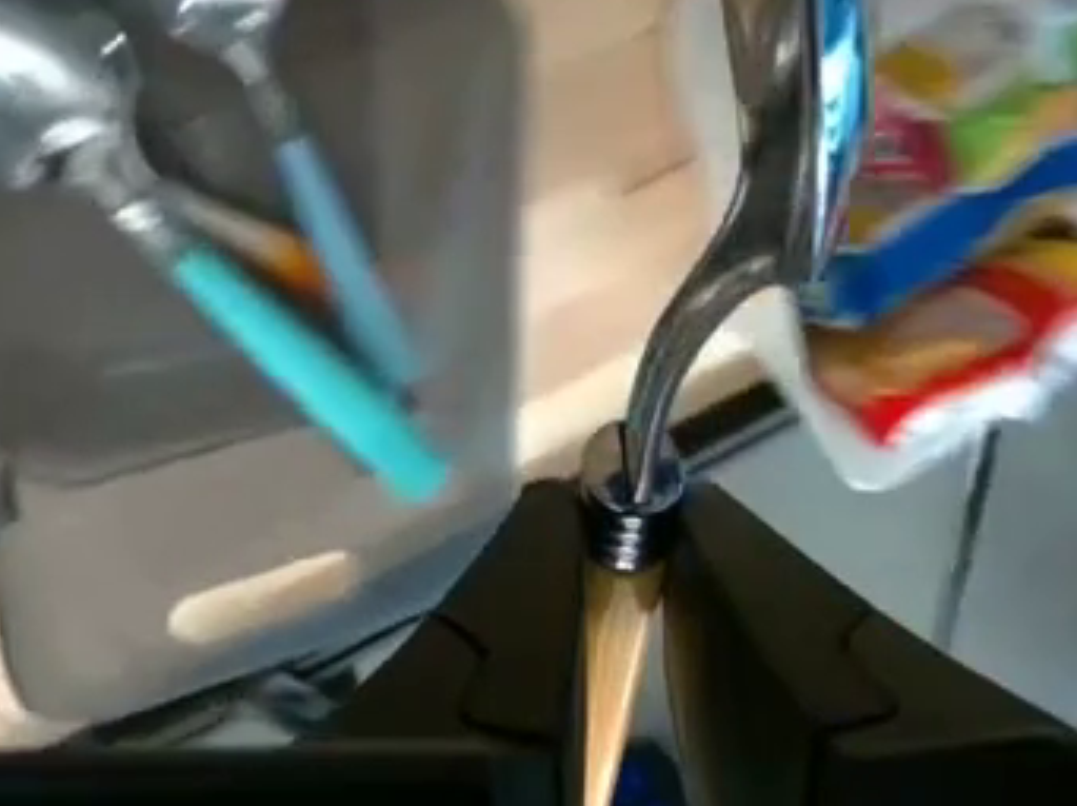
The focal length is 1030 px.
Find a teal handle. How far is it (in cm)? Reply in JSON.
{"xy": [333, 390], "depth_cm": 29.4}
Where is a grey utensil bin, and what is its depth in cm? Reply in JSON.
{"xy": [150, 482], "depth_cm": 33.8}
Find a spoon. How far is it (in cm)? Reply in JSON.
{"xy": [219, 1], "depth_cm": 24.6}
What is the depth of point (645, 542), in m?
0.094
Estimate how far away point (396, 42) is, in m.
0.284
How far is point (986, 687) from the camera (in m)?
0.064
